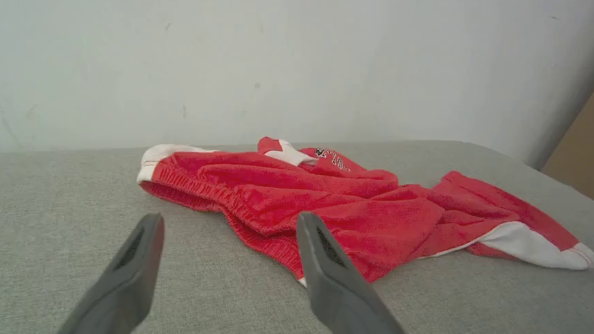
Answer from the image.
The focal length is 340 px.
depth to the spot at pixel <360, 222> (cm): 28.1
depth to the spot at pixel <60, 267> (cm): 20.0
range the spot at pixel <249, 163> to the spot at pixel <49, 176> (cm): 19.9
the spot at pixel <249, 163> depth from viewpoint (cm): 30.5
Euclidean distance the spot at pixel <132, 295> to the spot at pixel <360, 222> (cm): 22.8
direct distance the spot at pixel <60, 267>–the spot at pixel <208, 139> (cm): 41.6
the spot at pixel <86, 134> z-depth (cm): 50.2
